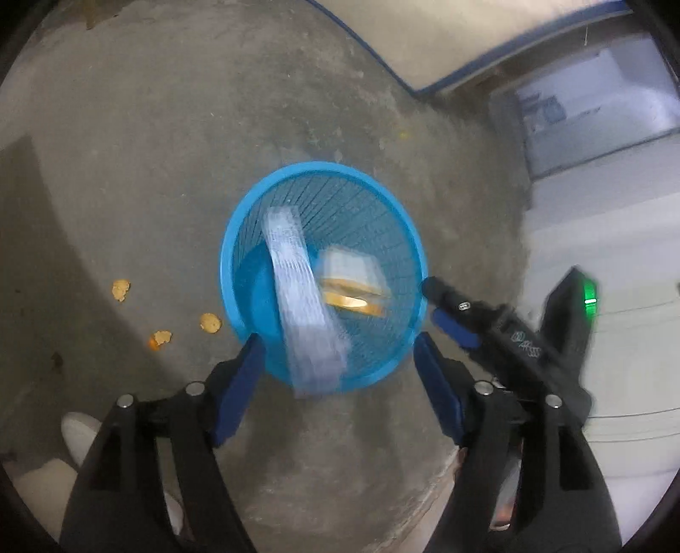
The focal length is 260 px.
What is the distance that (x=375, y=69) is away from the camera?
735 mm

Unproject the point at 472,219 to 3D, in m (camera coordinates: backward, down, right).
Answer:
(-0.872, -0.196, 0.489)

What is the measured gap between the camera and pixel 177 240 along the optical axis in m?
0.365

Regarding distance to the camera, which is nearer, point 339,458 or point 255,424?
point 255,424

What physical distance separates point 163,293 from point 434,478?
0.888 m

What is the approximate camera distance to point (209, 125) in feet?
1.357

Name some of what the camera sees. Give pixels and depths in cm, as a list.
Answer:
- blue basket [238,230]: 21.8 cm

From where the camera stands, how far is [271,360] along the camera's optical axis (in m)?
0.216

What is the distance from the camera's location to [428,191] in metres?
0.736

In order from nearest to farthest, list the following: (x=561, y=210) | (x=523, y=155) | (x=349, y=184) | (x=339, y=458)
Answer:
(x=349, y=184) → (x=339, y=458) → (x=561, y=210) → (x=523, y=155)

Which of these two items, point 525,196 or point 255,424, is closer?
point 255,424

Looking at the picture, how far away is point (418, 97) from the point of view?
82.4cm

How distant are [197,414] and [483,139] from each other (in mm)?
1569

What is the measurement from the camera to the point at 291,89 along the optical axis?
0.530 m

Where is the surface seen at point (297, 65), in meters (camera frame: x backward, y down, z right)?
(-0.552, -0.576, -0.123)

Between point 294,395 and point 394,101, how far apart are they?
0.912m

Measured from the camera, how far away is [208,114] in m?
0.413

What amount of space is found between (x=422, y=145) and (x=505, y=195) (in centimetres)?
71.1
